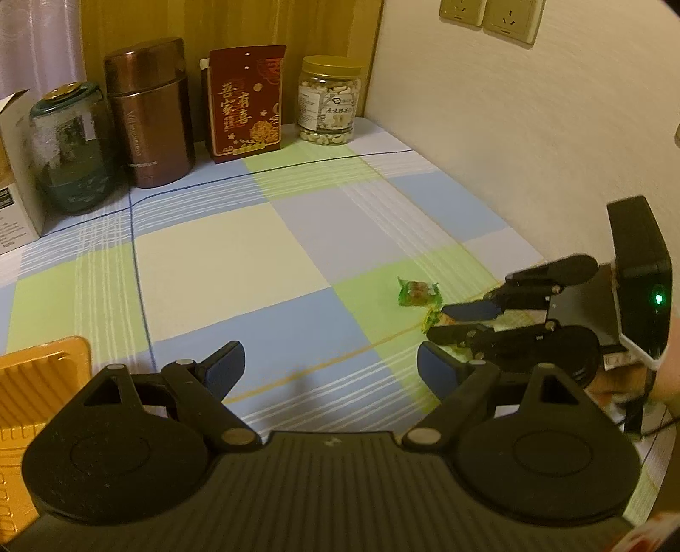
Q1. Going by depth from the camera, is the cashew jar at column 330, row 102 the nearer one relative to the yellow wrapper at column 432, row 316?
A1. no

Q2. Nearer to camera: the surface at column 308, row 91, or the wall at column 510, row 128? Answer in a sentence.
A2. Looking at the surface at column 308, row 91 and the wall at column 510, row 128, the camera sits closer to the wall at column 510, row 128.

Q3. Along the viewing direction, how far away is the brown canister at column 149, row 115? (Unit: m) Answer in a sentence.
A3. Looking through the camera, the brown canister at column 149, row 115 is about 0.314 m away.

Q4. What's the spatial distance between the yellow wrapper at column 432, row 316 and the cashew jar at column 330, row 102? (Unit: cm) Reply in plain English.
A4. Straight-line distance, the yellow wrapper at column 432, row 316 to the cashew jar at column 330, row 102: 35.5 cm.

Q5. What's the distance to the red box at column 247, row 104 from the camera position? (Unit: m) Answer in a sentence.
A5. Looking through the camera, the red box at column 247, row 104 is about 0.385 m away.

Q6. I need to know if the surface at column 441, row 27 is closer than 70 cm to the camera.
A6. yes

